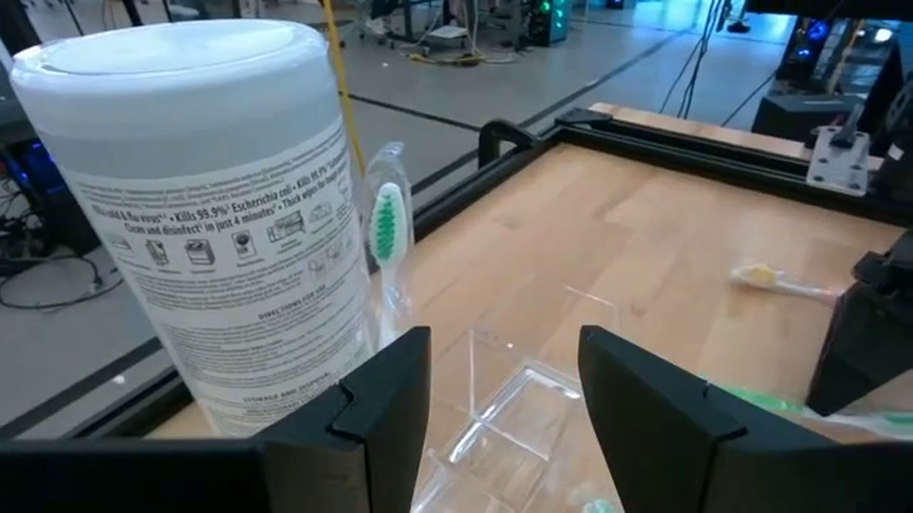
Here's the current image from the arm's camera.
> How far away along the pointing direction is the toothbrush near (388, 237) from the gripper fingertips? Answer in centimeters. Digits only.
6.8
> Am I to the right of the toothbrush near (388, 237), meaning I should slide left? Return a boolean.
True
